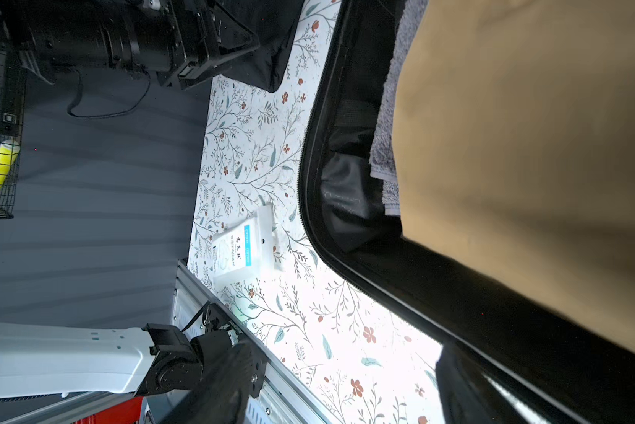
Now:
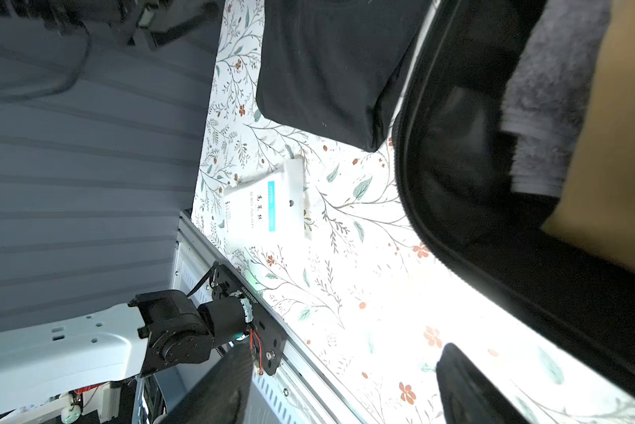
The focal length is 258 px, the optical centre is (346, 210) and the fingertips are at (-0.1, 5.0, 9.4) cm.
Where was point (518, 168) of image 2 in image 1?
[384, 199]
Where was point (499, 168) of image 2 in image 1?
[375, 201]
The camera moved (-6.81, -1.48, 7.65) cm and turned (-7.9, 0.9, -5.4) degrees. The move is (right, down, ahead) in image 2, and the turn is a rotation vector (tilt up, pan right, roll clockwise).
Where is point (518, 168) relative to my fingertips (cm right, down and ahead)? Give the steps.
Same point in image 1: (384, 199)
Lens distortion: small
Without the rotation = (384, 199) rotated by (7.9, -0.9, 5.4) degrees = (383, 167)
Parallax in x = 383 − 518 = -135 px
Pixels from centre = 383 − 346 = 37 px
Depth = (focal length × move right − pixels from centre × move ahead) ÷ parallax = (258 × (-6.81) − 37 × 7.65) ÷ (-135) = (-1756.98 − 283.05) ÷ (-135) = -2040.03 ÷ (-135) = 15.1 cm
Right of the camera ≈ 10.2 cm
Down from the camera ≈ -2.3 cm
Offset = (right, down, depth) − fingertips = (10.2, -2.3, 15.1) − (-0.1, 5.0, 9.4) = (10.3, -7.3, 5.7) cm
Between the fingers? no
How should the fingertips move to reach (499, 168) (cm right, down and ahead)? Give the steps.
Same point in image 1: (375, 201)
Lens distortion: small
Without the rotation = (375, 201) rotated by (7.9, -0.9, 5.4) degrees = (374, 168)
Parallax in x = 374 − 499 = -125 px
Pixels from centre = 374 − 346 = 28 px
Depth = (focal length × move right − pixels from centre × move ahead) ÷ parallax = (258 × (-6.81) − 28 × 7.65) ÷ (-125) = (-1756.98 − 214.2) ÷ (-125) = -1971.18 ÷ (-125) = 15.8 cm
Right of the camera ≈ 9.4 cm
Down from the camera ≈ -2.4 cm
Offset = (right, down, depth) − fingertips = (9.4, -2.4, 15.8) − (-0.1, 5.0, 9.4) = (9.5, -7.4, 6.4) cm
Between the fingers? no
